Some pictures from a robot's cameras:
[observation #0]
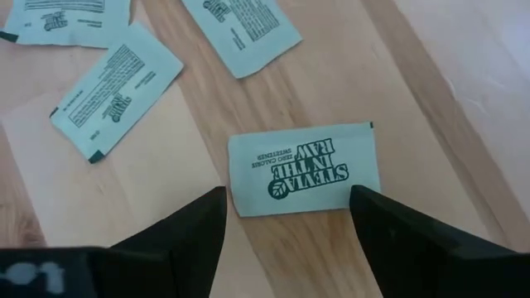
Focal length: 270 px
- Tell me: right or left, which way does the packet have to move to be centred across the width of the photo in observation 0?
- Right.
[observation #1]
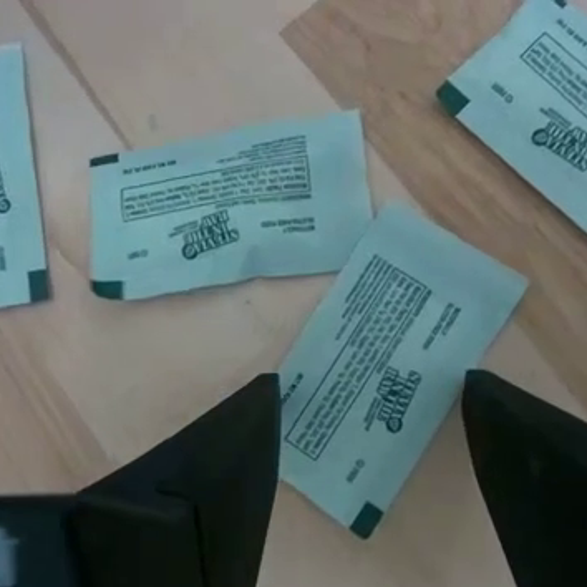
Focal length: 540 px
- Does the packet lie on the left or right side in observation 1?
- Right.
